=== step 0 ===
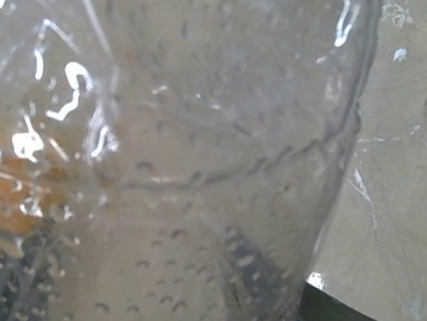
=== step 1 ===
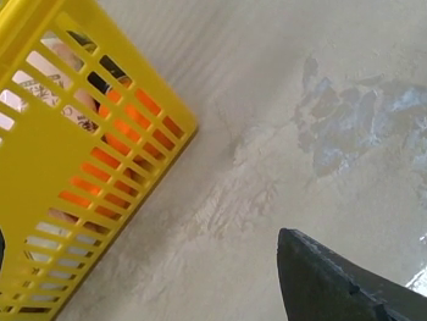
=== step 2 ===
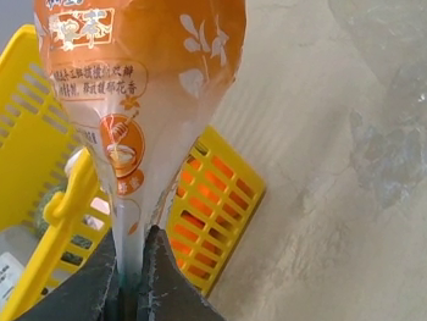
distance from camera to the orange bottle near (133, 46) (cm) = 9
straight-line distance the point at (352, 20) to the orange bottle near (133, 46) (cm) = 34
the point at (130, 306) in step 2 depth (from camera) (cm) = 9
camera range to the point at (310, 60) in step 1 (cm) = 44
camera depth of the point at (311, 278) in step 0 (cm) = 38
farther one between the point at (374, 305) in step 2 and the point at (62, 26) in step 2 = point at (374, 305) in step 2
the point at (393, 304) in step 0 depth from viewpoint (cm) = 36
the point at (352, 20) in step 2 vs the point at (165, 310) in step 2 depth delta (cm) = 31
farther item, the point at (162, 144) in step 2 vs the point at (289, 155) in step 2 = point at (289, 155) in step 2
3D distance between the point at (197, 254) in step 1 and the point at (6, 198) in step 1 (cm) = 17
